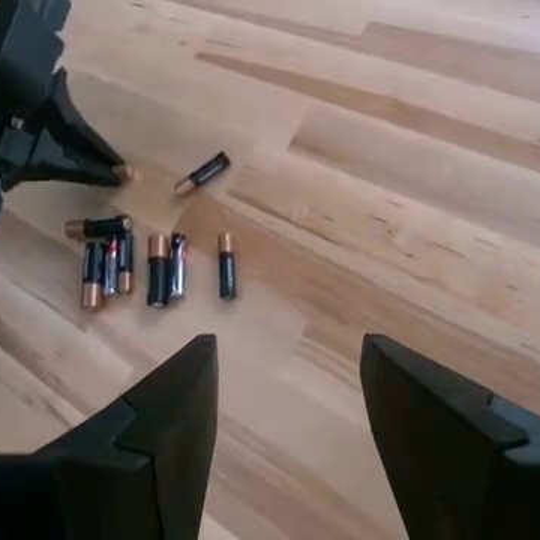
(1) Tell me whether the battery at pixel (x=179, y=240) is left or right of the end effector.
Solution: Left.
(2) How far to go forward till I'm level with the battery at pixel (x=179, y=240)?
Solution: About 22.2 cm.
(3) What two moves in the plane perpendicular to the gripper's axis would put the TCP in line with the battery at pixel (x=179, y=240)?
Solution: Left: 5.9 cm, then down: 4.1 cm.
